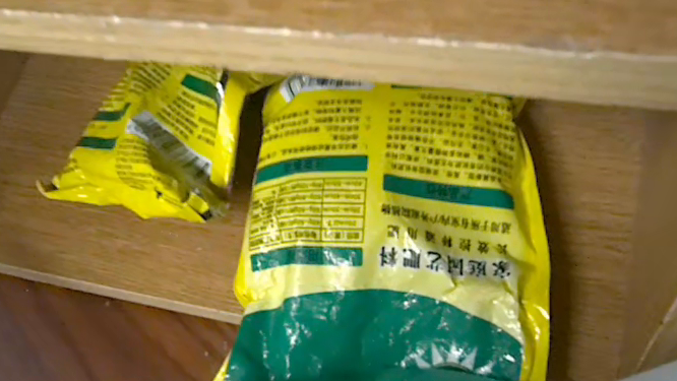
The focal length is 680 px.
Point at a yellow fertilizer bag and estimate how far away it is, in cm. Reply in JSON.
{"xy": [393, 271], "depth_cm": 24.0}
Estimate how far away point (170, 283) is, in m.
0.286
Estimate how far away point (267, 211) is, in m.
0.261
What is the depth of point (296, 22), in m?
0.124
